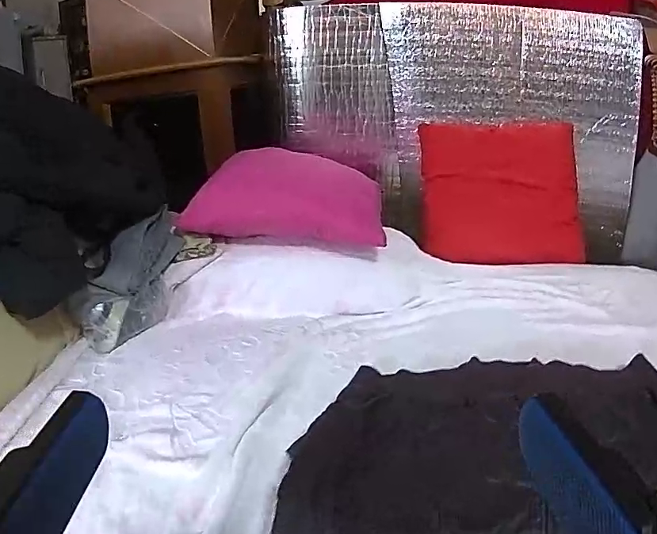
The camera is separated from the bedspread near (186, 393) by 65.2 cm.
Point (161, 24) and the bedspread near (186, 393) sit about 88.2 cm from each other.
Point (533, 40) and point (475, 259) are 58.3 cm apart.
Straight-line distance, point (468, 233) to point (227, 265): 53.7 cm.
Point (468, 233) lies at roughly 106.8 cm from the camera.
